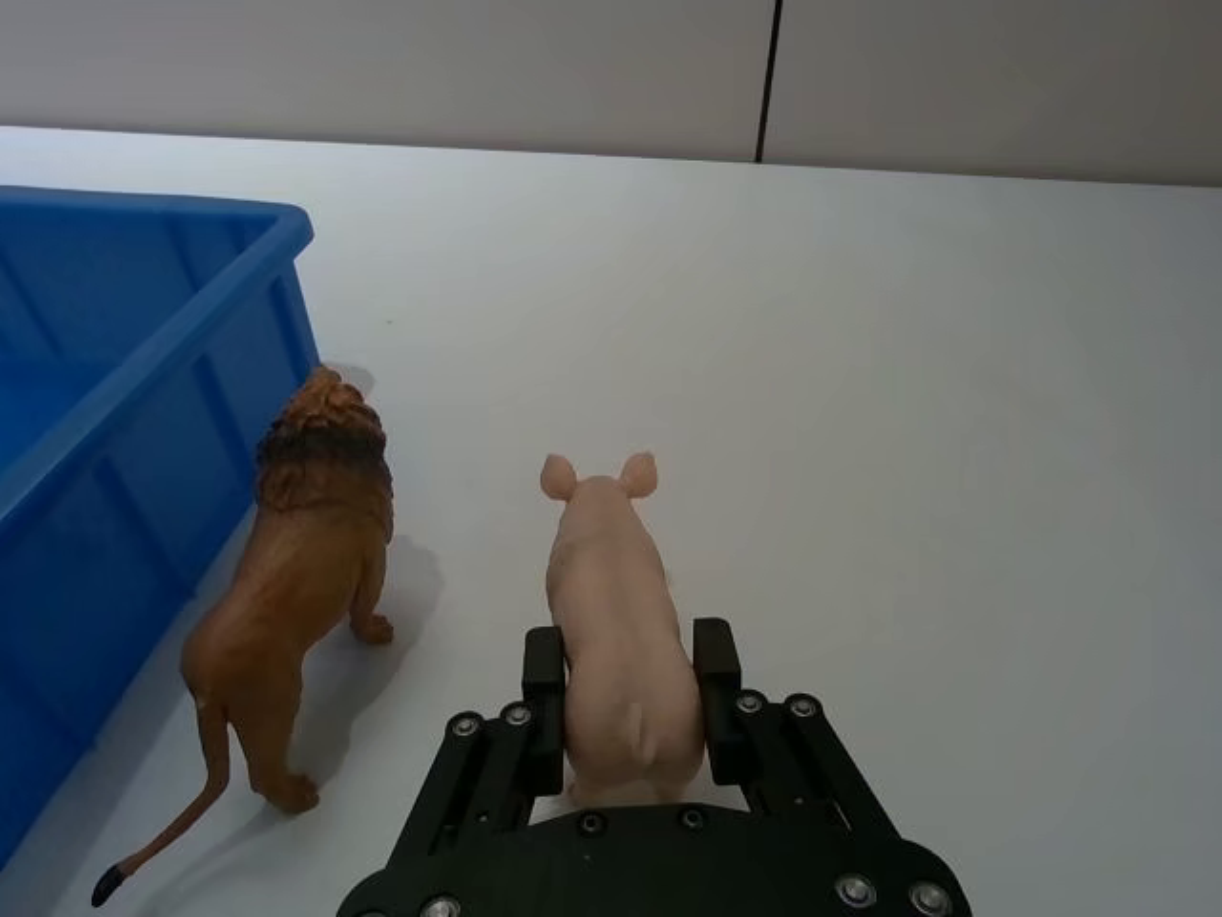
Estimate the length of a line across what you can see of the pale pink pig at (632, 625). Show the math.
True size ≈ 2.5 cm
Edges: (564, 633), (678, 621)
Apparent size = √((678 − 564)² + (633 − 621)²) = 115 px
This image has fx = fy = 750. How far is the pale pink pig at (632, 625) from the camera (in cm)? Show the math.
Distance from the camera = focal length × true size / apparent size = 750 × 2.5 / 115 = 16.3 cm
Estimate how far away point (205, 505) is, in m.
0.23
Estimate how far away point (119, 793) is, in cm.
18.1
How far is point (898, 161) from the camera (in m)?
0.48
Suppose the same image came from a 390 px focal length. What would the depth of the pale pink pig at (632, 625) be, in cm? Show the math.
Distance from the camera = focal length × true size / apparent size = 390 × 2.5 / 115 = 8.5 cm
